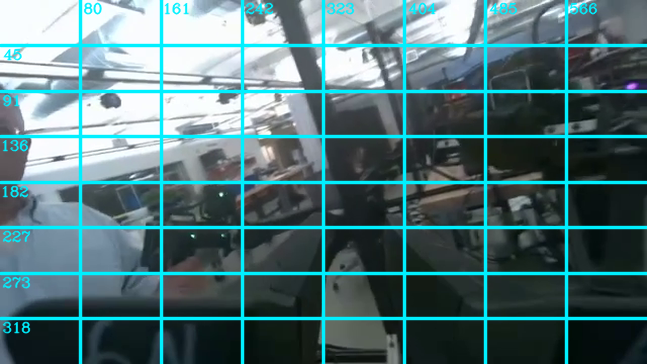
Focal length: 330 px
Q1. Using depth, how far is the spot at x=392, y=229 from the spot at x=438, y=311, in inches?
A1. 1.3 inches.

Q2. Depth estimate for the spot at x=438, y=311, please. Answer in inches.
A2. 2.7 inches.

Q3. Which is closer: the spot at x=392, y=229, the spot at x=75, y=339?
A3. The spot at x=75, y=339.

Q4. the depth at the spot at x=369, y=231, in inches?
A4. 23.1 inches.

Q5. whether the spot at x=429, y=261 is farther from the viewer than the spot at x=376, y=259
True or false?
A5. False.

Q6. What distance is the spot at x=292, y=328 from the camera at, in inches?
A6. 2.4 inches.

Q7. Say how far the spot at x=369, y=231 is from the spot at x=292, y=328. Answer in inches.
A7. 21.1 inches.

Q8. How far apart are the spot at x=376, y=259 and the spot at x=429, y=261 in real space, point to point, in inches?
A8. 21.6 inches.

